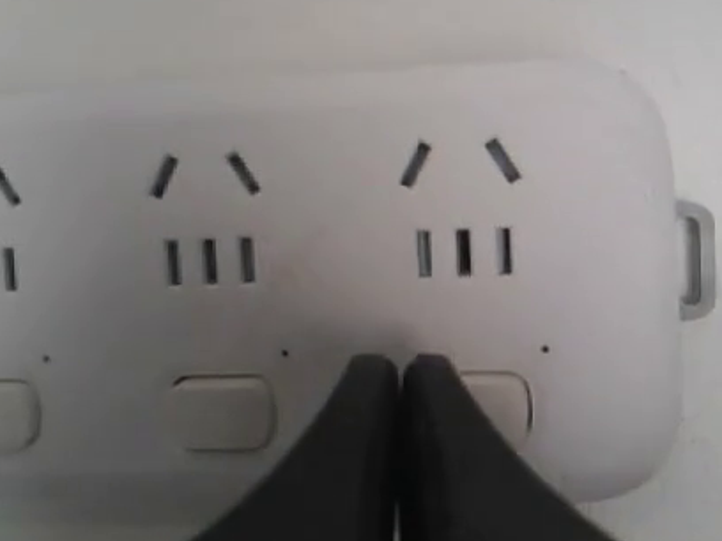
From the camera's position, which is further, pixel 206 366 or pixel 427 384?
pixel 206 366

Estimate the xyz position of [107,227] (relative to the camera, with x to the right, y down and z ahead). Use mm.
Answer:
(-40, -7, 139)

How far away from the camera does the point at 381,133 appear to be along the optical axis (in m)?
0.129

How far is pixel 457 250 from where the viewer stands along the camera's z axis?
5.10 inches

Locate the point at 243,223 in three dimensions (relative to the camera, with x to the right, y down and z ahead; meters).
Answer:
(-0.018, -0.007, 0.134)

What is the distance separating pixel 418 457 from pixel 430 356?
2.6 centimetres

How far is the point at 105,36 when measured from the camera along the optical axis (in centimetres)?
14.7

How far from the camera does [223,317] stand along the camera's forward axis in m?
0.137

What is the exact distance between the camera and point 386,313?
0.432 ft

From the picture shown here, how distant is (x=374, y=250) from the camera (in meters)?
0.131

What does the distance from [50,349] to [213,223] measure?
0.034 m

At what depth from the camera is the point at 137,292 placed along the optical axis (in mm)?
139

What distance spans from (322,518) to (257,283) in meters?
0.063

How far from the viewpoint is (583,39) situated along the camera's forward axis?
133 mm

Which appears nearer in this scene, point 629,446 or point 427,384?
point 427,384

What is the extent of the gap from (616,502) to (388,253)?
0.184 ft

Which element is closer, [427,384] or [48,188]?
[427,384]

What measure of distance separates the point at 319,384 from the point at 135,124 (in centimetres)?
4.9

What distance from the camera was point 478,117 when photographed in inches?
4.97

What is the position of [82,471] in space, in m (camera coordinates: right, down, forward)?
(-0.045, 0.032, 0.145)

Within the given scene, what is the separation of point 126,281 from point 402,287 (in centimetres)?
4.4
